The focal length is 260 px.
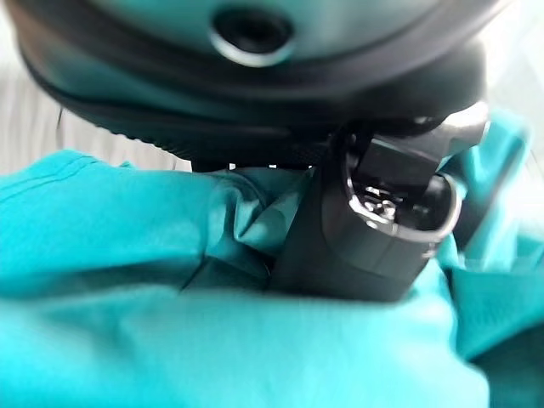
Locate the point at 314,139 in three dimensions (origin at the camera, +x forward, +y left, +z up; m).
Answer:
(0.078, -0.009, 0.022)

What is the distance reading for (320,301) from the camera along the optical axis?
0.247 ft

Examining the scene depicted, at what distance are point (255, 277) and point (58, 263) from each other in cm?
6.4

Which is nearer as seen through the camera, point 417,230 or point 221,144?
point 417,230

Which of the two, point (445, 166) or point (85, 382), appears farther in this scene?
point (445, 166)

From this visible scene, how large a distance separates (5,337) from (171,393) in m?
0.045

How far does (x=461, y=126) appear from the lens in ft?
0.199

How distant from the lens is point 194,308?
76mm

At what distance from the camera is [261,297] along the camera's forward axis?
0.261 feet

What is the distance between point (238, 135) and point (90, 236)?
0.195ft

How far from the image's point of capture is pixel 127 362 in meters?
0.066

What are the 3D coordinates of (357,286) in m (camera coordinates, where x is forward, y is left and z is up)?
(0.071, -0.020, -0.020)

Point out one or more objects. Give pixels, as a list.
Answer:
- teal cloth (128,256)

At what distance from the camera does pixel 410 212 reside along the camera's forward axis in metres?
0.064

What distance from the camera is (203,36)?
44 mm

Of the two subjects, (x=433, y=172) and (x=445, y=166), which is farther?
(x=445, y=166)

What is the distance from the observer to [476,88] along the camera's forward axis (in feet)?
0.170

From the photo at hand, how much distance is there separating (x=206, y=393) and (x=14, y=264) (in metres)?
0.077
